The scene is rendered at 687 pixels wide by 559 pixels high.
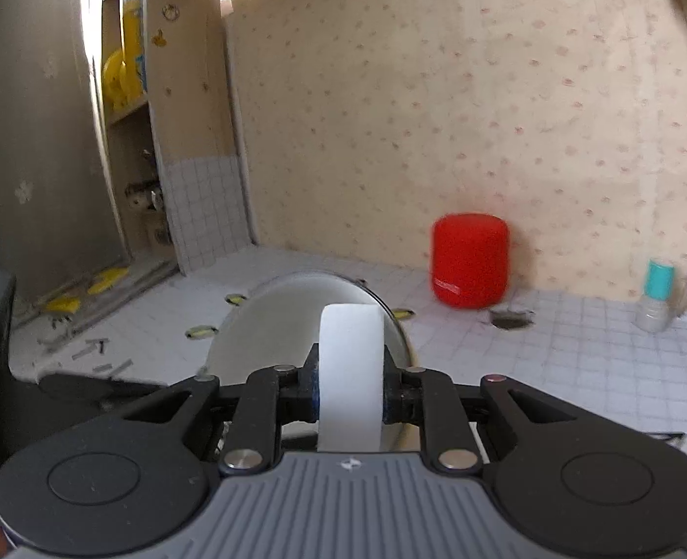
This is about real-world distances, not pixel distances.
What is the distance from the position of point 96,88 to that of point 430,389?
68.9 cm

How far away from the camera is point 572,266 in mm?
303

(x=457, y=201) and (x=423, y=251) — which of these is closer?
(x=457, y=201)

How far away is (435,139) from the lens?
338 mm

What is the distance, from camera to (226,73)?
0.465 meters

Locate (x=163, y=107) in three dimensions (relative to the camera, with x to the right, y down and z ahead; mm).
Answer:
(-237, -221, 400)

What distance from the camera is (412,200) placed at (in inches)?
15.15

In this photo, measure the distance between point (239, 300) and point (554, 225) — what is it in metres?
0.331

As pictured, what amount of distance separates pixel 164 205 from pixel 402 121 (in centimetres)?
32.1

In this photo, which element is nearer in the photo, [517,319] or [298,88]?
[517,319]

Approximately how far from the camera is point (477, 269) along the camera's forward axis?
0.994 ft

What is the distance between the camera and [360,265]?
1.465 ft

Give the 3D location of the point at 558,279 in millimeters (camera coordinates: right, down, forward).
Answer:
(210, 1, 317)

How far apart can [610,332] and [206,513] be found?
0.316m

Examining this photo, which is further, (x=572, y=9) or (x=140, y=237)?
(x=140, y=237)

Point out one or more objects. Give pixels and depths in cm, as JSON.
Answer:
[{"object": "bowl", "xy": [278, 318], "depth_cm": 17.1}, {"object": "red cylinder", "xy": [470, 259], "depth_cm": 30.2}, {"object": "cabinet", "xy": [192, 84], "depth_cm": 42.4}, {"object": "sponge", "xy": [350, 377], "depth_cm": 9.8}, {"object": "small teal-capped bottle", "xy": [658, 293], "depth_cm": 21.8}]

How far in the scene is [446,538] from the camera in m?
0.039

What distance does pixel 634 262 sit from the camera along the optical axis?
25.8 cm
